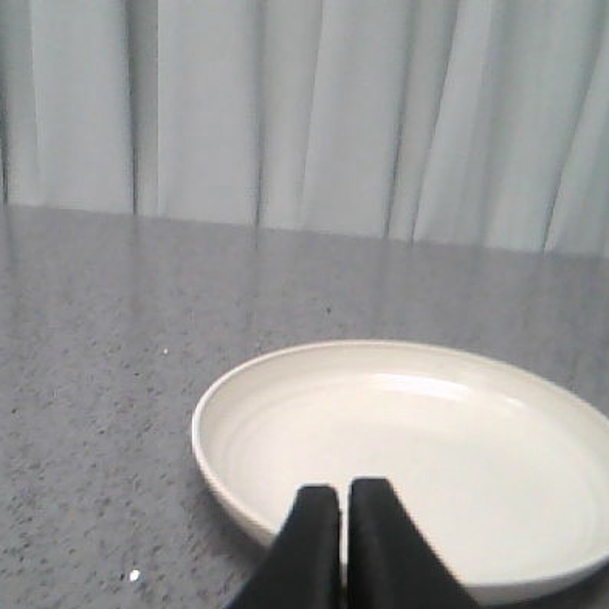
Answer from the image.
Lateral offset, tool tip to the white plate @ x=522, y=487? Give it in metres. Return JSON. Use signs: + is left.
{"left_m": -0.085}
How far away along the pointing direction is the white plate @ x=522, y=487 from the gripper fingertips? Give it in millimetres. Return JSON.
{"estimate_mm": 194}
